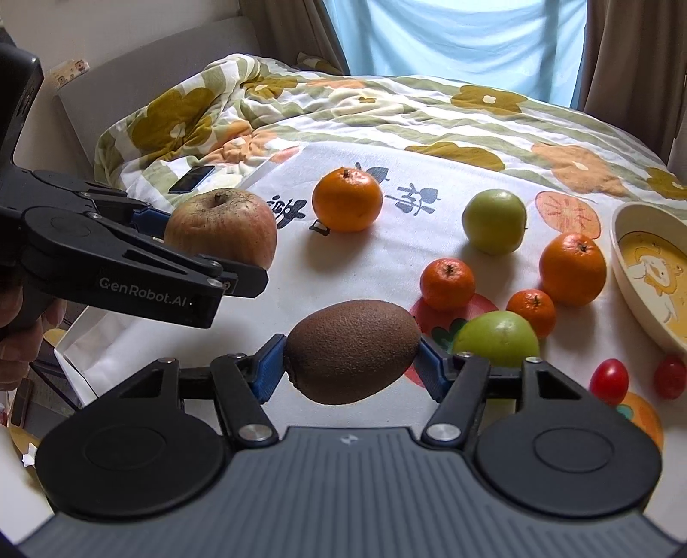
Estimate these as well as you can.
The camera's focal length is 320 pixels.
Carrying the apple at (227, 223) to the kiwi means a horizontal move to the right in the frame.
Along the image's vertical axis, the kiwi is displaced from the apple in this direction: down.
